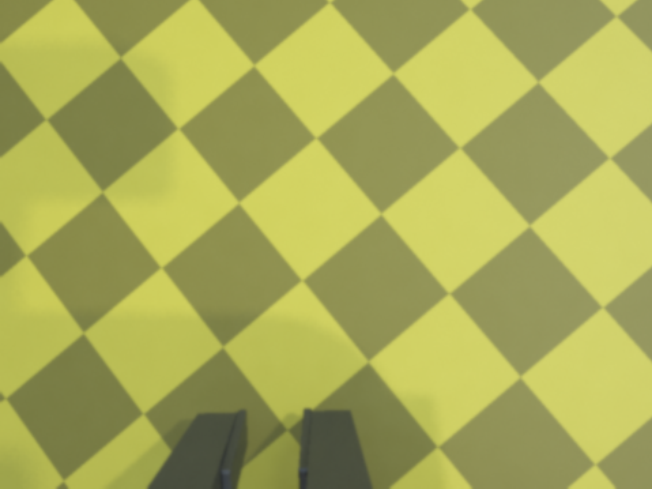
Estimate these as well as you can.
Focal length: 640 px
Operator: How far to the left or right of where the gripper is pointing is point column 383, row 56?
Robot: Right 2.0 cm.
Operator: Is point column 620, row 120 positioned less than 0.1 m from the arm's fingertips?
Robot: Yes.
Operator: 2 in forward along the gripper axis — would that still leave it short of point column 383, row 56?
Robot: No.
